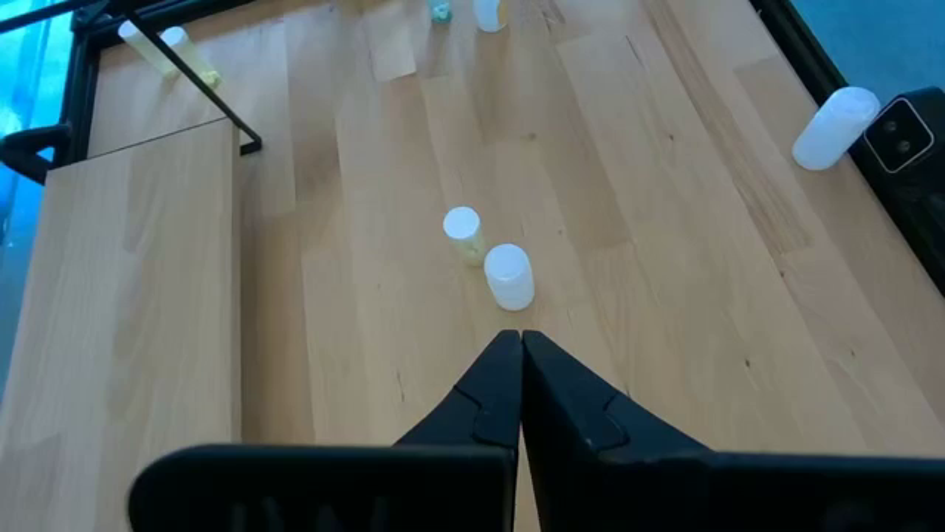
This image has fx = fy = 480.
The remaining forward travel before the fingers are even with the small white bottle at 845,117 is 258 mm.
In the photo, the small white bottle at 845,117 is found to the right of the gripper.
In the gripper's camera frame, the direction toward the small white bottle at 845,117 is up.
